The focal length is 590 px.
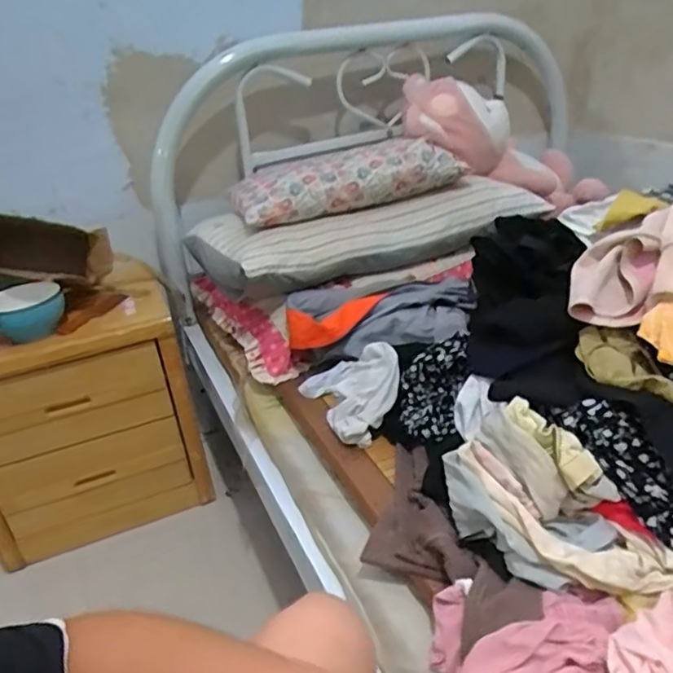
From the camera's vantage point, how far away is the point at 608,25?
1675mm

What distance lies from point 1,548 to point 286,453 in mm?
755

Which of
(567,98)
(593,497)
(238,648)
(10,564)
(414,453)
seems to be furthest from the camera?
(567,98)

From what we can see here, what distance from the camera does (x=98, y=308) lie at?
123.7 centimetres

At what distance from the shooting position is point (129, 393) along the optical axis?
3.917 ft

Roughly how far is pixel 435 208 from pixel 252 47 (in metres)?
0.49

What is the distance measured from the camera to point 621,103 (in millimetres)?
1748

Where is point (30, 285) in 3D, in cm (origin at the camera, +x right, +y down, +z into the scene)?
(-59.3, -9.9, 114.5)

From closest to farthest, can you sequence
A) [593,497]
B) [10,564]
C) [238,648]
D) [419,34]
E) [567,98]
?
[238,648] → [593,497] → [10,564] → [419,34] → [567,98]

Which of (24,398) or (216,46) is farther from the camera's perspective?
(216,46)

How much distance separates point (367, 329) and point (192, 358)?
1.939ft

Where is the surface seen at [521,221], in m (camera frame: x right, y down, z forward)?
(0.262, -0.164, 0.840)

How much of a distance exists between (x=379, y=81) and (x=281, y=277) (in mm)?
709

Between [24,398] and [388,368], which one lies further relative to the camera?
[24,398]

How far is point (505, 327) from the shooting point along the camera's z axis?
0.77 meters

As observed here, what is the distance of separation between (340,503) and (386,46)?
3.620 feet

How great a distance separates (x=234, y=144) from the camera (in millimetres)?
1447

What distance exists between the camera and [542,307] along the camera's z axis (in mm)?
746

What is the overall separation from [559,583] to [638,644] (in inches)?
3.48

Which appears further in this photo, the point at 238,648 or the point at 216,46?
the point at 216,46

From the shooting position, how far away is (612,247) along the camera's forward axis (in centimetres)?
72.4

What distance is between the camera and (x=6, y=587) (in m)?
1.26

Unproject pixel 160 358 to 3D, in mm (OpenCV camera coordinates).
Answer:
(-352, 43, 1183)
